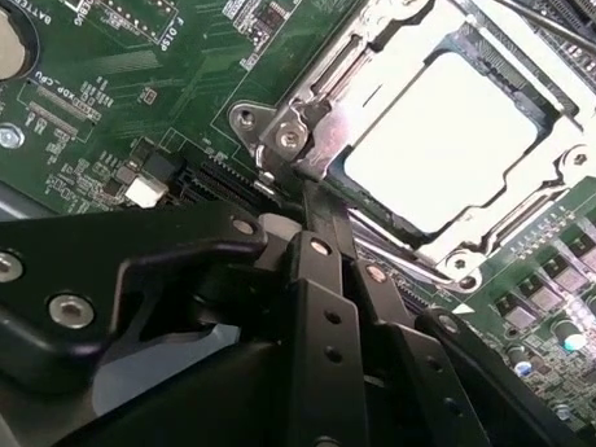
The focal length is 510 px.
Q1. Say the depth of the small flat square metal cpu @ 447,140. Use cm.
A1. 14.7 centimeters

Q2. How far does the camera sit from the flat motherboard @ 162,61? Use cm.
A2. 14.2 centimeters

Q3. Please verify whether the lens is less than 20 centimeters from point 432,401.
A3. yes

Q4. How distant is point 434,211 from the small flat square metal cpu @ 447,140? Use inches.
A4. 0.9 inches

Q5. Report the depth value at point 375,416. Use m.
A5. 0.083 meters

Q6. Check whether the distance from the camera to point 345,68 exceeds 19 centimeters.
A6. no

